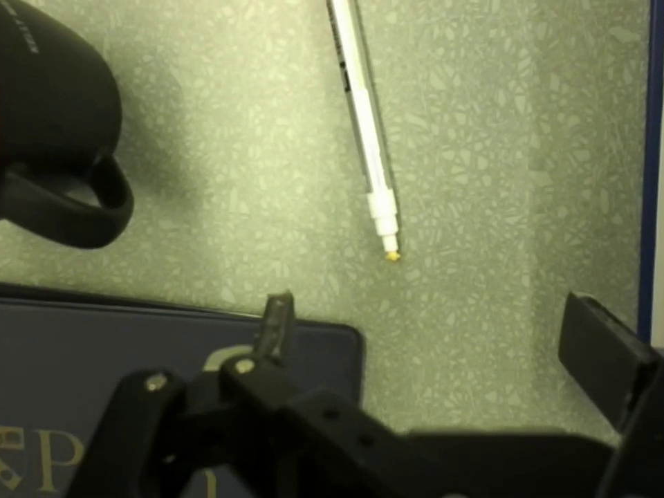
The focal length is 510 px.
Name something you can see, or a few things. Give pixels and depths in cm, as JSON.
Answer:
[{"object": "navy Penn binder", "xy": [56, 359], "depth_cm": 22.9}]

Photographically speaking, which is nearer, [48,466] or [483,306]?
[483,306]

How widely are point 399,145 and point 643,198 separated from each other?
3.70 inches

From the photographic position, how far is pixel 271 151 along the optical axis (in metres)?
0.213

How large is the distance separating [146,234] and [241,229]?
45 millimetres

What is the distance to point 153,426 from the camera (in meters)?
0.094

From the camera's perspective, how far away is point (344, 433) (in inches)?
3.42

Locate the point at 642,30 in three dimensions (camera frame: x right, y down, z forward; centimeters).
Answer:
(11.1, -7.8, 18.3)

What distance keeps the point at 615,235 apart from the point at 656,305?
32 millimetres

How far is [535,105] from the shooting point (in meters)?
0.194

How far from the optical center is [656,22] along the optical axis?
0.571 ft

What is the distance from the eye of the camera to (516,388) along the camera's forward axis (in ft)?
0.719

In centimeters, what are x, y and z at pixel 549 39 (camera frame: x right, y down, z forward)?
(8.0, -7.7, 18.8)

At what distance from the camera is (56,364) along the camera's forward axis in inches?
9.03

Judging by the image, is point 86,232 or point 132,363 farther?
point 132,363

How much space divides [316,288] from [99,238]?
0.299 feet

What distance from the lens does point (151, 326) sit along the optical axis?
222 millimetres

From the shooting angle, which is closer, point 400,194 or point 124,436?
point 124,436
